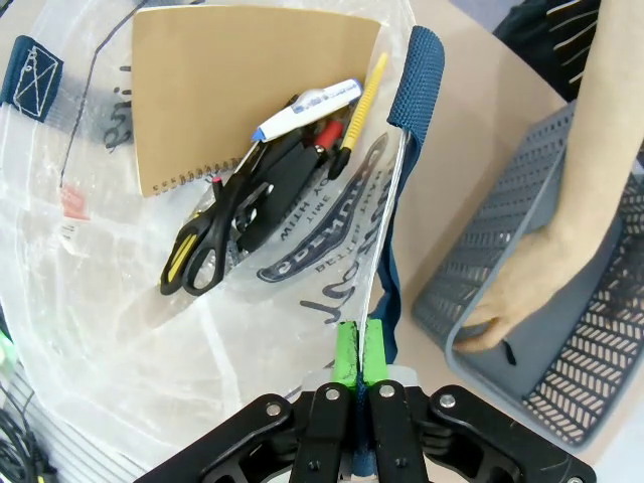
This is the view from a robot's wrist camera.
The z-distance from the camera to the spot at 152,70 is 20 centimetres.
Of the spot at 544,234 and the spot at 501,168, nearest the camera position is the spot at 544,234.
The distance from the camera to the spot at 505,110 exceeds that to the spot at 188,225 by 7 centimetres.
